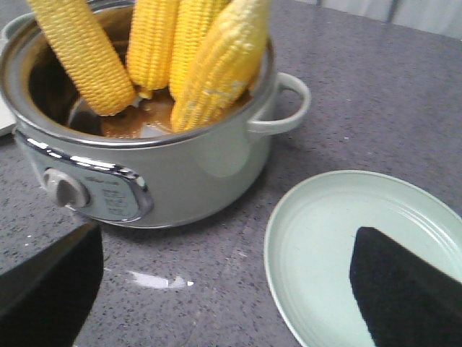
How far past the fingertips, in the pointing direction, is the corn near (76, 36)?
240 mm.
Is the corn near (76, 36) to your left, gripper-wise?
Yes.
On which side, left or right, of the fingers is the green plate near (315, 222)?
Right.
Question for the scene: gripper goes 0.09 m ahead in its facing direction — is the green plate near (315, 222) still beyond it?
Yes.
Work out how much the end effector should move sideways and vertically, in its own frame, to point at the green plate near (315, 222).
Right 85 mm / down 112 mm.
